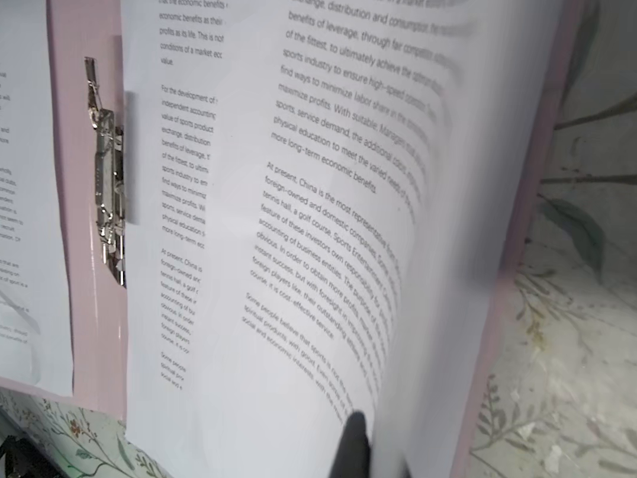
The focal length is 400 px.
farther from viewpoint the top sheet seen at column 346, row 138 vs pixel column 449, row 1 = The top sheet seen at column 346, row 138.
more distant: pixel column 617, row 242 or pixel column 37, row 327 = Pixel column 37, row 327.
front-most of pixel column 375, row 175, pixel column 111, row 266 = Pixel column 375, row 175.
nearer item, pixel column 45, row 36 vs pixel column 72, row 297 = Pixel column 45, row 36.
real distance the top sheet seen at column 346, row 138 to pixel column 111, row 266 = 19.2 cm.
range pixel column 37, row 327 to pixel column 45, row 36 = 18.8 cm.
